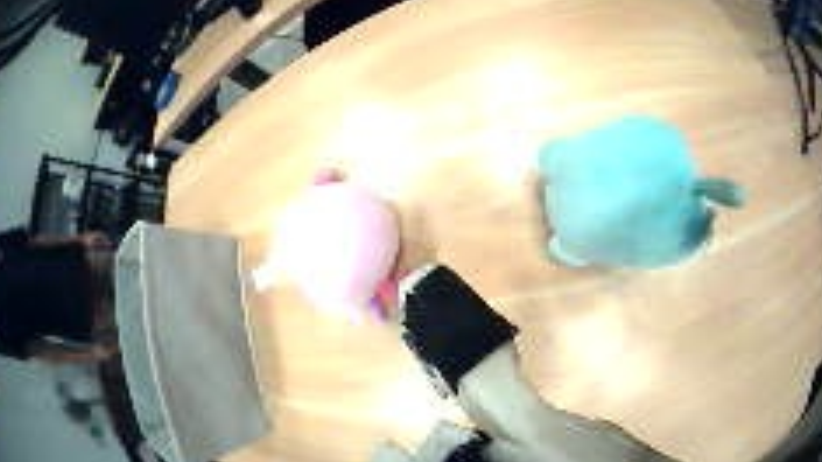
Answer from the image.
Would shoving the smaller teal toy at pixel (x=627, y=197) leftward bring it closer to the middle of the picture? yes
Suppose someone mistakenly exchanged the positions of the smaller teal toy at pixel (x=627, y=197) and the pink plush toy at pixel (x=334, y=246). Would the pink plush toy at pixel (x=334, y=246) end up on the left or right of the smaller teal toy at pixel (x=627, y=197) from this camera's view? right
